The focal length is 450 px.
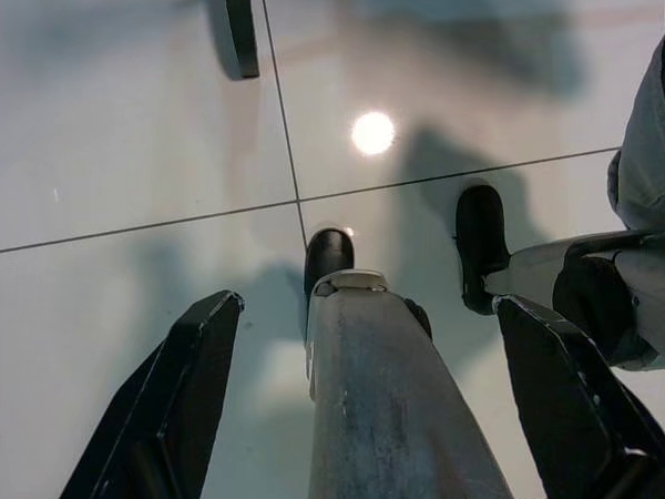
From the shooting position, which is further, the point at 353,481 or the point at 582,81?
the point at 582,81

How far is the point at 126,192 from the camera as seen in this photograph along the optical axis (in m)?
0.590

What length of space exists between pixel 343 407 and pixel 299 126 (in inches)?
19.69

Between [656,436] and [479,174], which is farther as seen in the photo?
[479,174]

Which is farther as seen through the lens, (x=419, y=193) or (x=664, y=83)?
(x=419, y=193)

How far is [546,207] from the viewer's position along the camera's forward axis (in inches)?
25.53

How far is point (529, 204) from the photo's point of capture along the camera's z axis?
64.5 cm

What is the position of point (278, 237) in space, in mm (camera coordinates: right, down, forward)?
(-74, -17, 618)

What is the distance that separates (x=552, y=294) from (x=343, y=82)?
0.382m

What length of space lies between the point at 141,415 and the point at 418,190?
58.7 cm

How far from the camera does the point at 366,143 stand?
0.613 meters

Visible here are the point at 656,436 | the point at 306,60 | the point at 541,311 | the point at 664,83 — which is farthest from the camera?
the point at 306,60

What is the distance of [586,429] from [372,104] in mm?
581

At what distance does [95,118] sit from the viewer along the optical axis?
573mm

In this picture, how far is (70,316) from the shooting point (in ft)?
1.977

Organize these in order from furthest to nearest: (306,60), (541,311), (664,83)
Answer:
1. (306,60)
2. (664,83)
3. (541,311)

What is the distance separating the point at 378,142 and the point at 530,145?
0.221m

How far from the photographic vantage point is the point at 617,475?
6.7cm

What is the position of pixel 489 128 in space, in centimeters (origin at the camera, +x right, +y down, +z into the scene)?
(22.1, -17.2, 62.5)

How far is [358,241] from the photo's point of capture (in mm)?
629

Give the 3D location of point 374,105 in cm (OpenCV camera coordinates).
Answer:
(5.6, -19.6, 60.8)

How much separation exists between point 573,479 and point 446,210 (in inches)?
22.79

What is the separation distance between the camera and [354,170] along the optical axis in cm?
61.7
